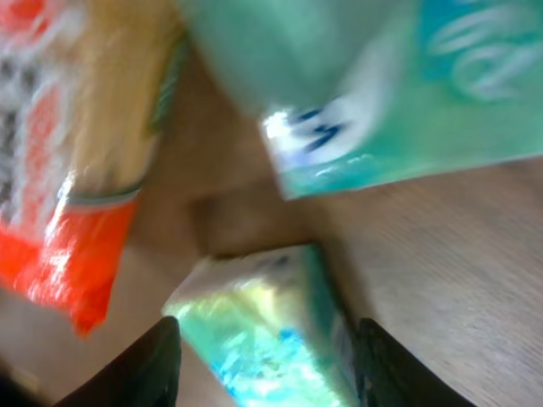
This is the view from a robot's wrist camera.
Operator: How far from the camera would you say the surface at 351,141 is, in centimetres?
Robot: Approximately 7.3 centimetres
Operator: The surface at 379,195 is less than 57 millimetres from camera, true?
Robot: No
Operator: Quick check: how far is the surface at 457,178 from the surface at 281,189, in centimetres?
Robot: Approximately 5.2 centimetres
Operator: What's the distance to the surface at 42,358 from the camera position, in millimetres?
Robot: Approximately 238 millimetres
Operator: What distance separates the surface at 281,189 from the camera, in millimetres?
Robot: Approximately 121 millimetres
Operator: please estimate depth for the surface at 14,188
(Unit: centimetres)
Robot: Approximately 9.9 centimetres
